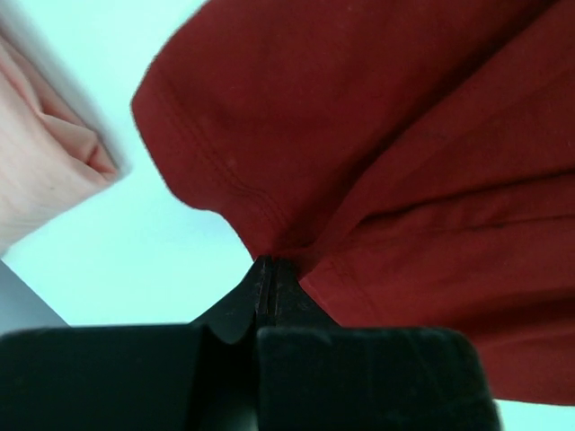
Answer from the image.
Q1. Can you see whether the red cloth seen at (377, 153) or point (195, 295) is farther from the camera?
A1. point (195, 295)

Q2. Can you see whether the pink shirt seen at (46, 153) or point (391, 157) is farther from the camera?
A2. pink shirt seen at (46, 153)

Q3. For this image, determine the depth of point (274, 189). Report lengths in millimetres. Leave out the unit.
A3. 164

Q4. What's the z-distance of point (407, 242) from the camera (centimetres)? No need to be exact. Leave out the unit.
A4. 16

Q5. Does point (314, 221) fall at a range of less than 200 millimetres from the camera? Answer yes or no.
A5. Yes.

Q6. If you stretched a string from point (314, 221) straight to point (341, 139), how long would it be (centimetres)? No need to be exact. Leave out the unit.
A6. 4

